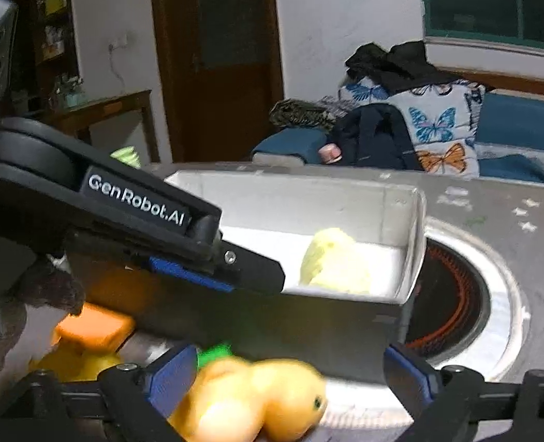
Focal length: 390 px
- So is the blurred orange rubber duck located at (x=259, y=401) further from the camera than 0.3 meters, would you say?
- No.
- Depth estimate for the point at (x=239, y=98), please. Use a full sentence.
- The point at (x=239, y=98) lies at roughly 2.43 meters from the camera.
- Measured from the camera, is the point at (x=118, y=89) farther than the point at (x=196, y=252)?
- Yes.
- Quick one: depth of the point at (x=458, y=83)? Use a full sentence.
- The camera is separated from the point at (x=458, y=83) by 1.51 meters.
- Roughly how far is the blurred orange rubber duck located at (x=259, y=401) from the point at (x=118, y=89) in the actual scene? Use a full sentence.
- Taking depth into account, the blurred orange rubber duck located at (x=259, y=401) and the point at (x=118, y=89) are 2.82 meters apart.
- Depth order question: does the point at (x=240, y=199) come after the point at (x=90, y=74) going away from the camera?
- No.
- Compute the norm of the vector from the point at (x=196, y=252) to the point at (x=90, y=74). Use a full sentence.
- Measured point to point, the point at (x=196, y=252) and the point at (x=90, y=74) are 3.05 meters apart.
